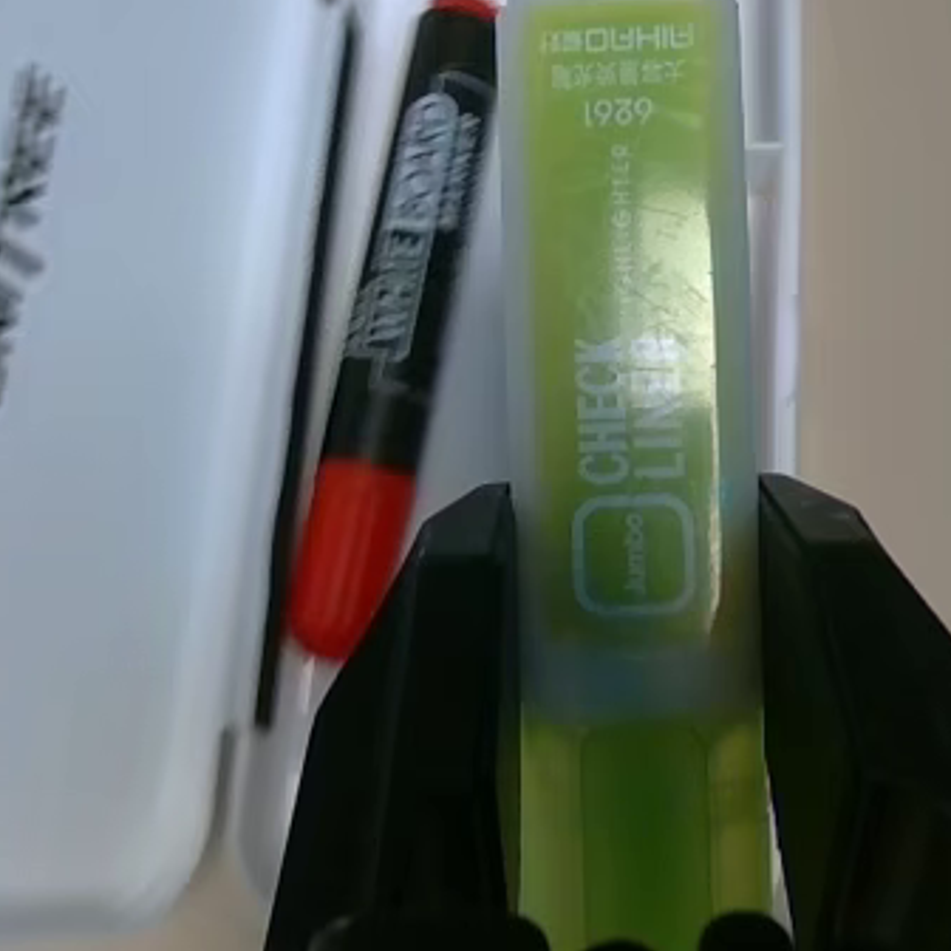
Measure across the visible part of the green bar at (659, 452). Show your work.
True size: about 2.4 cm
Opposite edges: (515, 455), (753, 451)
Size in the image = sqrt((753 - 515)^2 + (455 - 451)^2) = 238 px
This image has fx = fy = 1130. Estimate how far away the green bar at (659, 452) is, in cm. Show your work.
Depth = focal length * true size / size in the image = 1130 * 2.4 / 238 = 11.4 cm
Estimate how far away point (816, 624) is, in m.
0.09
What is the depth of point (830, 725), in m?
0.09
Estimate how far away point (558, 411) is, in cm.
11.3
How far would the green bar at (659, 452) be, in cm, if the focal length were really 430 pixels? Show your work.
Depth = focal length * true size / size in the image = 430 * 2.4 / 238 = 4.3 cm
